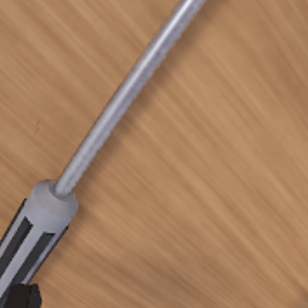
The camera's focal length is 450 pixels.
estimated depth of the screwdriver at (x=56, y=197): 0.116m
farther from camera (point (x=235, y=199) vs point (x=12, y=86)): point (x=235, y=199)
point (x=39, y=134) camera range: 0.117m
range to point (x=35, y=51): 0.104m
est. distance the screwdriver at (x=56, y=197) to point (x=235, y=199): 0.051m
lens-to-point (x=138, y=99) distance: 0.112m
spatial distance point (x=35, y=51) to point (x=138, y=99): 0.028m
